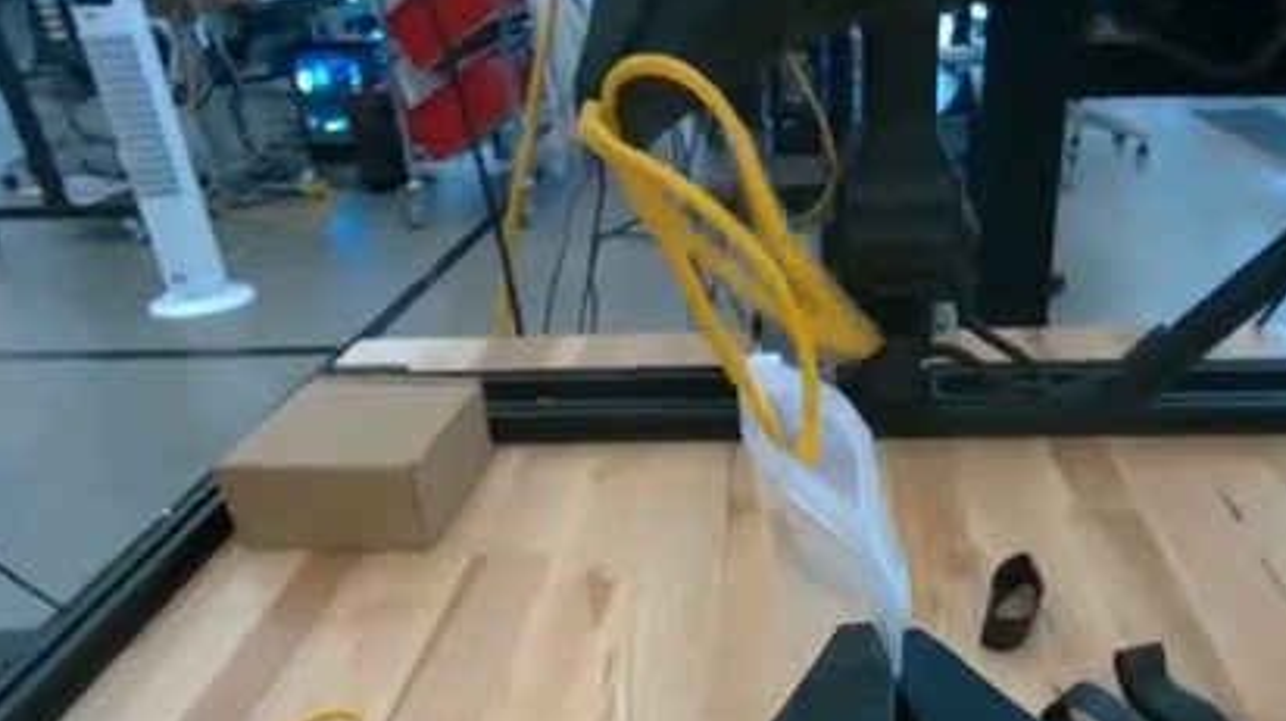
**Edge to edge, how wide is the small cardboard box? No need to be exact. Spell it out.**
Thirteen centimetres

